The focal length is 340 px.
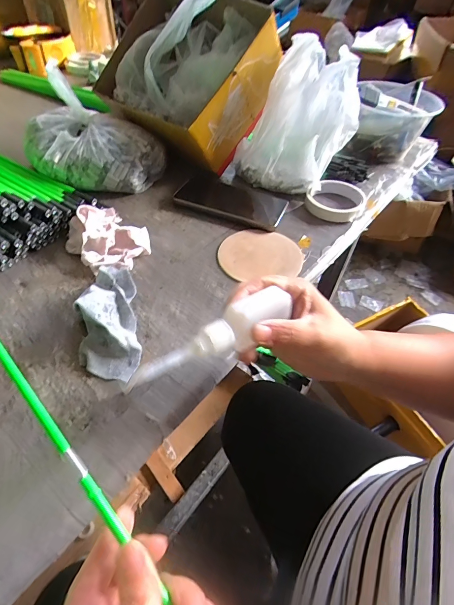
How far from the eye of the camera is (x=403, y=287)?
1424mm

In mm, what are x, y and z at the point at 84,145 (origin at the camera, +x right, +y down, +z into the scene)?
(-205, -227, 490)

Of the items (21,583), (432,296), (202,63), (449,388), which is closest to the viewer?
(21,583)

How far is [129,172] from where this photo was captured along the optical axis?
1.605 feet

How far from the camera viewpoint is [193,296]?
0.391 metres

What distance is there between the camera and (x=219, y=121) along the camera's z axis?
0.484 metres

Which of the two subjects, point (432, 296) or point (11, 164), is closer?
point (11, 164)

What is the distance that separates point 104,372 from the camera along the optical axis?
0.319 m

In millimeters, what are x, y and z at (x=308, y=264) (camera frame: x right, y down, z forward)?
(104, -49, 434)

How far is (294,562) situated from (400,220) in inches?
46.20

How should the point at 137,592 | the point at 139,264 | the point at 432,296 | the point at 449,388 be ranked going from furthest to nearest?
the point at 432,296, the point at 139,264, the point at 449,388, the point at 137,592

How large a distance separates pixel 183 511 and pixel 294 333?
71.9 centimetres

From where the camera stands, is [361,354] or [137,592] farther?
[361,354]

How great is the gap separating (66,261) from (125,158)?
183 millimetres

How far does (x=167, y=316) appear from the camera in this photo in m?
0.370

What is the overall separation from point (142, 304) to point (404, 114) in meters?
0.504

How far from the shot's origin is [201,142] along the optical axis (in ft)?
1.598

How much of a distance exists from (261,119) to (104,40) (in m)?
0.718

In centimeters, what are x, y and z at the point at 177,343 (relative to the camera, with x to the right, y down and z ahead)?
(-5.1, 4.2, 34.8)

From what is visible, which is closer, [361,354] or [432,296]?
[361,354]

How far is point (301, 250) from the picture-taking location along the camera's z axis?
44.8cm

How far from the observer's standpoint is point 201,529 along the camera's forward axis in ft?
3.002
